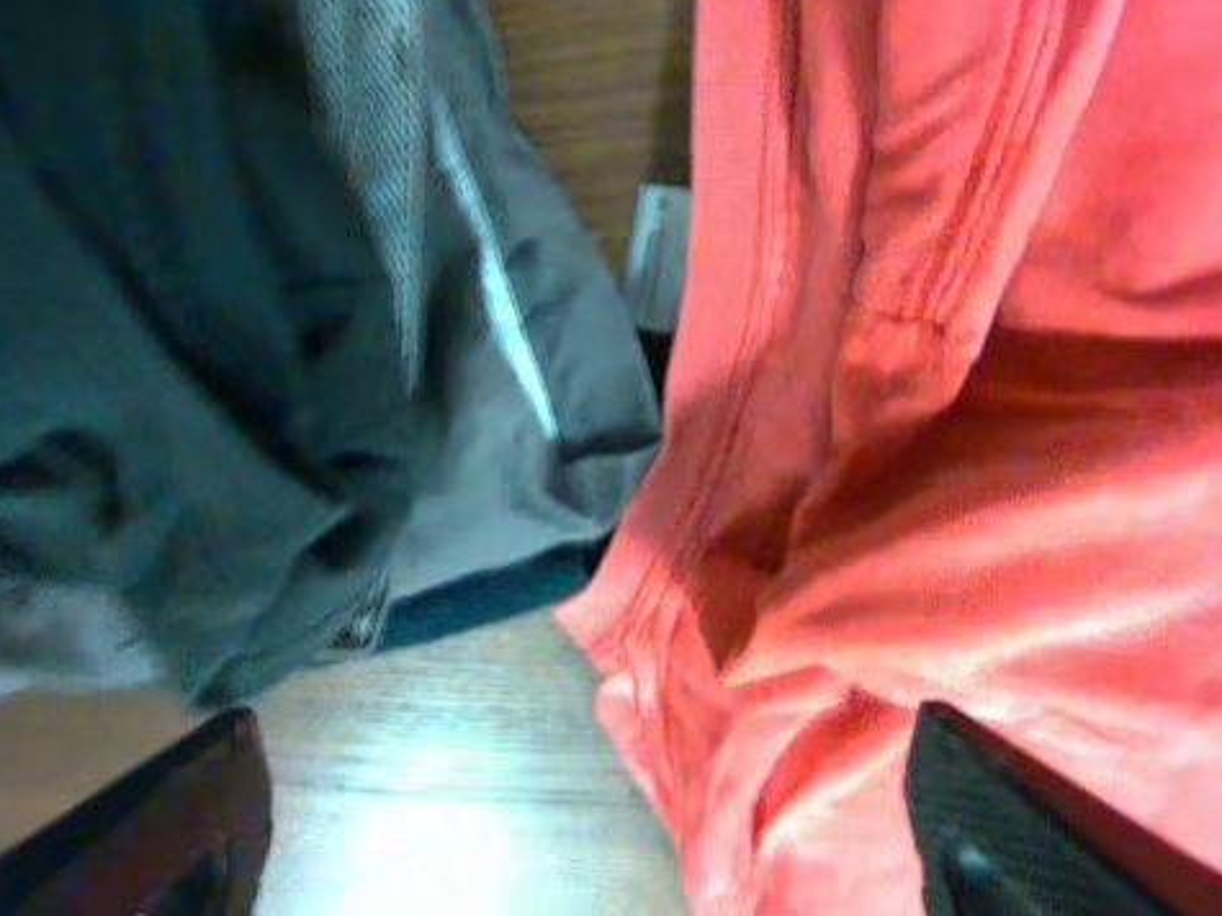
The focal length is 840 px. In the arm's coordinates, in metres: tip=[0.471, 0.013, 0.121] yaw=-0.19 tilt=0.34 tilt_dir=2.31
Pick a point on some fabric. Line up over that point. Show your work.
Fabric: at (1022, 503)
Going straight down, the gripper lands at: (716, 487)
Gap right in the picture ≈ 0.060 m
Gap up in the picture ≈ 0.011 m
Picture right, in the arm's axes = (cos(yaw), sin(yaw)) = (cos(-0.19), sin(-0.19)) = (0.982, -0.189)
Picture up, in the arm's axes = (-sin(yaw), cos(yaw)) = (0.189, 0.982)
Move = gap right * picture right + gap up * picture up = 0.060 * (0.982, -0.189) + 0.011 * (0.189, 0.982) = (0.061, -0.001) m
Target = tip + move = (0.471, 0.013) + (0.061, -0.001) = (0.532, 0.012) m
Length of the move = sqrt(0.061^2 + (-0.001)^2) = 0.061 m
Already lined up (within 0.02 m)? 0.061 >= 0.02, so no
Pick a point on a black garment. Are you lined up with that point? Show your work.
Black garment: at (91, 405)
Going straight down, the gripper lands at: (716, 487)
Gap right in the picture ≈ -0.121 m
Gap up in the picture ≈ 0.022 m
Picture right, in the arm's axes = (cos(yaw), sin(yaw)) = (cos(-0.19), sin(-0.19)) = (0.982, -0.189)
Picture up, in the arm's axes = (-sin(yaw), cos(yaw)) = (0.189, 0.982)
Move = gap right * picture right + gap up * picture up = -0.121 * (0.982, -0.189) + 0.022 * (0.189, 0.982) = (-0.115, 0.044) m
Target = tip + move = (0.471, 0.013) + (-0.115, 0.044) = (0.356, 0.057) m
Length of the move = sqrt((-0.115)^2 + 0.044^2) = 0.123 m
Lined up (within 0.02 m)? 0.123 >= 0.02, so no
